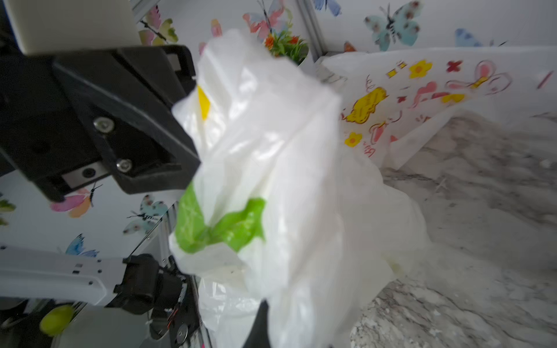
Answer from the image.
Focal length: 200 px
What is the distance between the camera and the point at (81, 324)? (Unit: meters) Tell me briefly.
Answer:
Estimated at 0.61 m.
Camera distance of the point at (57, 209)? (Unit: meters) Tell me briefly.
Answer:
Roughly 0.52 m from the viewpoint.
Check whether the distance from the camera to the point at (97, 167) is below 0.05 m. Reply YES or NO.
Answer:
NO.
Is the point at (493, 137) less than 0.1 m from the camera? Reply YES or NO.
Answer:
NO.
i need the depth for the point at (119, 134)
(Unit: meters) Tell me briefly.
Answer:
0.09 m.
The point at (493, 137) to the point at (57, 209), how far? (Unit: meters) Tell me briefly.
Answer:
About 0.96 m.
